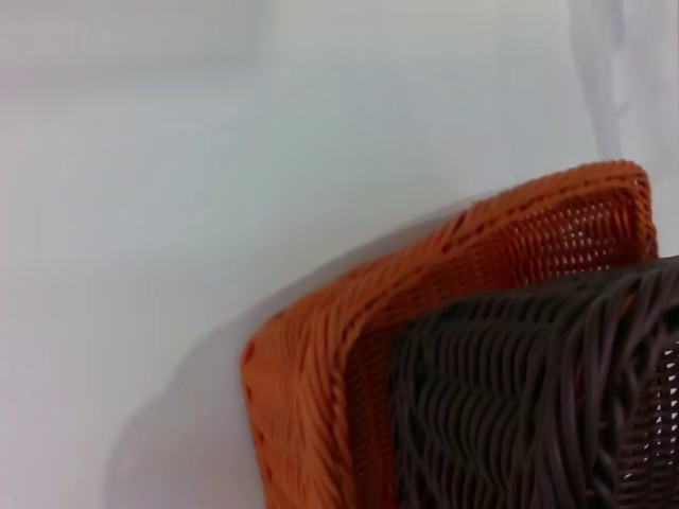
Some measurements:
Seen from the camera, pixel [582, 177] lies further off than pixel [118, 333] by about 8.6 centimetres.
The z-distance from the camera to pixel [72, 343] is 24.8 centimetres.
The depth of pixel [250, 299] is 30.6 centimetres.
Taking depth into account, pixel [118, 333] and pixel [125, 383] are 2.1 centimetres apart.
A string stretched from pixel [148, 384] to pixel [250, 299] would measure 6.1 centimetres.
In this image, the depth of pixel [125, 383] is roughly 26.5 centimetres.
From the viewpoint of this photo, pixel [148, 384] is 27.2 centimetres away.
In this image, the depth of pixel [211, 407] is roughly 29.6 centimetres.
